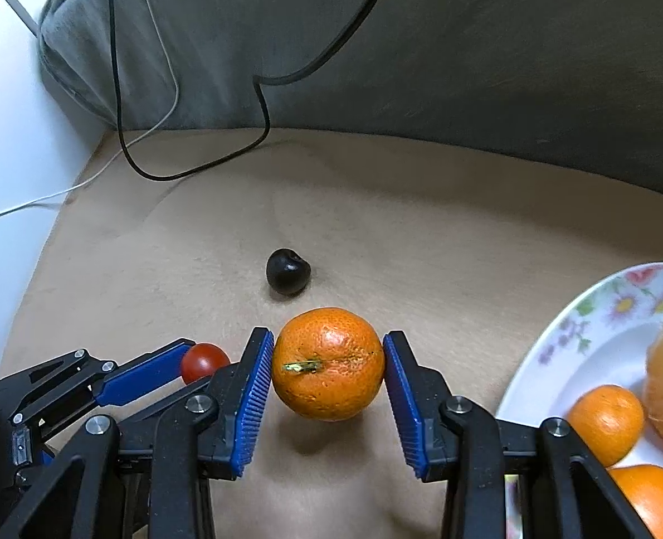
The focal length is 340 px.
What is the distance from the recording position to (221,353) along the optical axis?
0.516ft

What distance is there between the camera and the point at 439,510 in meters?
0.124

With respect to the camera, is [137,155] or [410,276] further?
[137,155]

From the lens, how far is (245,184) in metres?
0.240

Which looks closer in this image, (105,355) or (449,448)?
(449,448)

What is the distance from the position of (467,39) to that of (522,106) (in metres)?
0.049

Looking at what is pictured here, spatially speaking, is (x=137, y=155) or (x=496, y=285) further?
(x=137, y=155)

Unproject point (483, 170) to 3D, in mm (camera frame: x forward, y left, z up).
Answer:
(187, -92, 58)

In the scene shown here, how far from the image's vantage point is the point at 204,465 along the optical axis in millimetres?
65

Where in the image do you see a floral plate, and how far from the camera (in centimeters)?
(617, 307), 11.2 centimeters

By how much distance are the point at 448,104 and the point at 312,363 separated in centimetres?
15.7

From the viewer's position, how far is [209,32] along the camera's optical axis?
18.0 cm

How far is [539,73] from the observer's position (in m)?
0.125

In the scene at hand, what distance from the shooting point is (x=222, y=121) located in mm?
275

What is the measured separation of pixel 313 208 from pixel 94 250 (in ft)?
0.739

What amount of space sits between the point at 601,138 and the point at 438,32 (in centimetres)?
10.7

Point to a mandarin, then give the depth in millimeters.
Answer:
(328, 372), 111 millimeters

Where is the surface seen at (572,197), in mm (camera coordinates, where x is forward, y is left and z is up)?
(161, -141, 40)

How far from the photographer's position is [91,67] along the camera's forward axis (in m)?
0.238
